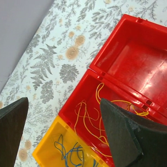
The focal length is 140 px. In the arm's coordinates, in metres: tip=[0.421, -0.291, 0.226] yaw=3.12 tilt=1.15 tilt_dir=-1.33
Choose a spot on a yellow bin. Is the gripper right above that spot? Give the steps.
Yellow bin: pixel (45, 144)
Going straight down, the gripper lands at: (108, 107)
Offset right in the picture ≈ -0.134 m
Offset up in the picture ≈ -0.085 m
Picture right, in the arm's axes = (cos(yaw), sin(yaw)) = (cos(3.12), sin(3.12)) = (-1.000, 0.022)
Picture up, in the arm's axes = (-sin(yaw), cos(yaw)) = (-0.022, -1.000)
Move = offset right × picture right + offset up × picture up = -0.134 × (-1.000, 0.022) + (-0.085) × (-0.022, -1.000) = (0.136, 0.082) m
Goal = tip + move = (0.421, -0.291) + (0.136, 0.082) = (0.557, -0.209) m
Length of the move = √(0.136² + 0.082²) = 0.159 m
Lined up (within 0.02 m)? 0.159 ≥ 0.02, so no
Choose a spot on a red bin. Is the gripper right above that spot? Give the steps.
Red bin: pixel (137, 59)
Going straight down, the gripper lands at: (108, 107)
Offset right in the picture ≈ 0.072 m
Offset up in the picture ≈ 0.104 m
Picture right, in the arm's axes = (cos(yaw), sin(yaw)) = (cos(3.12), sin(3.12)) = (-1.000, 0.022)
Picture up, in the arm's axes = (-sin(yaw), cos(yaw)) = (-0.022, -1.000)
Move = offset right × picture right + offset up × picture up = 0.072 × (-1.000, 0.022) + 0.104 × (-0.022, -1.000) = (-0.074, -0.102) m
Goal = tip + move = (0.421, -0.291) + (-0.074, -0.102) = (0.347, -0.393) m
Length of the move = √((-0.074)² + (-0.102)²) = 0.126 m
Lined up (within 0.02 m)? 0.126 ≥ 0.02, so no
